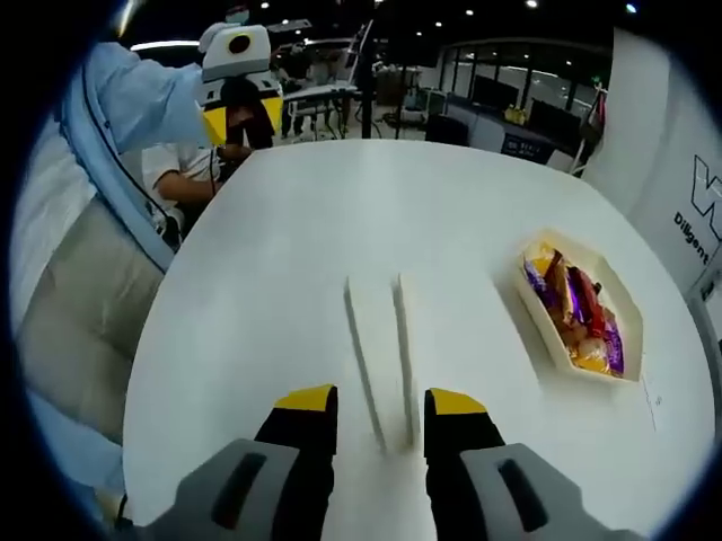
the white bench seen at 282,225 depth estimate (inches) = 10.6
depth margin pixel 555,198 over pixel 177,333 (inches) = 9.4
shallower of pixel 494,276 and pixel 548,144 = pixel 494,276
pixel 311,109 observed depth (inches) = 106.0
